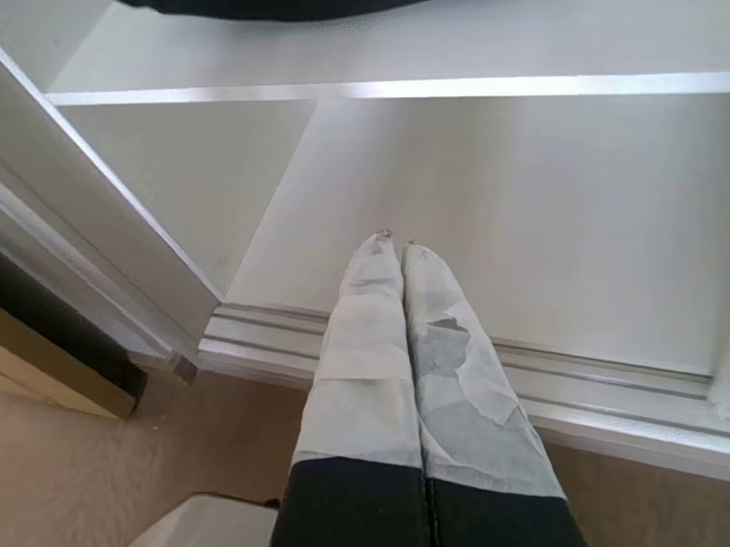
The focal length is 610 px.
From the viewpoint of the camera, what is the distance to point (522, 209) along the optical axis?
0.905 m

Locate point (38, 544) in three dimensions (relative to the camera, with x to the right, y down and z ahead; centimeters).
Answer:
(-54.6, 45.5, 97.4)

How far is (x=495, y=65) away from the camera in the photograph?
451mm

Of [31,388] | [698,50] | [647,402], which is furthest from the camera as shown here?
[31,388]

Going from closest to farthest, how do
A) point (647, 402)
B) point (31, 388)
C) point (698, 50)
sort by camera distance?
point (698, 50) → point (647, 402) → point (31, 388)

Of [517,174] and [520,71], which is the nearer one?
[520,71]

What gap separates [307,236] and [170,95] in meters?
0.477

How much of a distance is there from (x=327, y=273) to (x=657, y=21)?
630mm

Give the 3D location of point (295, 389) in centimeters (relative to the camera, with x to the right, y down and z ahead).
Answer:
(-11.2, 18.9, 97.9)

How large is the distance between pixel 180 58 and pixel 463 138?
54.5 cm

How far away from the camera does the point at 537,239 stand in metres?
0.873

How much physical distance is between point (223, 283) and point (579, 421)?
0.594 metres

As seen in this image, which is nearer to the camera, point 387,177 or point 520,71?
point 520,71

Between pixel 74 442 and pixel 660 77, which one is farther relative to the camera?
pixel 74 442

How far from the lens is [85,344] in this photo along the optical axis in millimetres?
985

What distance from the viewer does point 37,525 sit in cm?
99.1

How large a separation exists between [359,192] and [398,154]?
3.74 inches

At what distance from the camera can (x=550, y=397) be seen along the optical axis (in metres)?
0.756

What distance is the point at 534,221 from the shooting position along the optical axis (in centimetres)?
88.9

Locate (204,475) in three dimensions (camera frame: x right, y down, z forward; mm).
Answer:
(-256, 324, 948)

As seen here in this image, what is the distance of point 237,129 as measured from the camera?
987mm

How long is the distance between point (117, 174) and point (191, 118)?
16.1 centimetres

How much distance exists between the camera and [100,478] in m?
0.988
